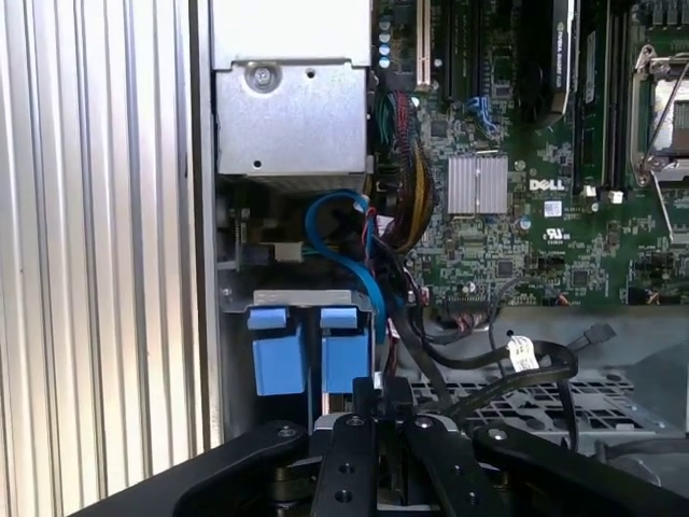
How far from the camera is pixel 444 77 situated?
0.307m

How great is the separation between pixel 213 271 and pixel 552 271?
0.847 ft

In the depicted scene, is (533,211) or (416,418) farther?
(533,211)

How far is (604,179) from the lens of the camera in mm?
302

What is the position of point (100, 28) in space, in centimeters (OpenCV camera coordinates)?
(-19.4, -18.6, 33.3)

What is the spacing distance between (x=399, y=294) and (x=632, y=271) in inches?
8.04

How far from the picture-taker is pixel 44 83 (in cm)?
33.6

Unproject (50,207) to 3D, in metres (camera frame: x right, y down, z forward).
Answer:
(-0.242, -0.046, 0.345)

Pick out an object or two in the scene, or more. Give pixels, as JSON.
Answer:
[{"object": "blue wire", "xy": [352, 263]}]

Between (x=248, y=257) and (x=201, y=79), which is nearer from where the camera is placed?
(x=201, y=79)

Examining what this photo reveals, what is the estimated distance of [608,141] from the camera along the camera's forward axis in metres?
0.302

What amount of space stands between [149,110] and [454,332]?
0.974 ft

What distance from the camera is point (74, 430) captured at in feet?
1.179

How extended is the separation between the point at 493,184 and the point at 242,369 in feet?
0.709

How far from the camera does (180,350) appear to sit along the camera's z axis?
352 millimetres

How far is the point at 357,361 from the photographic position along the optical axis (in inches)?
7.59

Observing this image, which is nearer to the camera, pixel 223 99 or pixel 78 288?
pixel 223 99

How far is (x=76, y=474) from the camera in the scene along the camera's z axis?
362mm
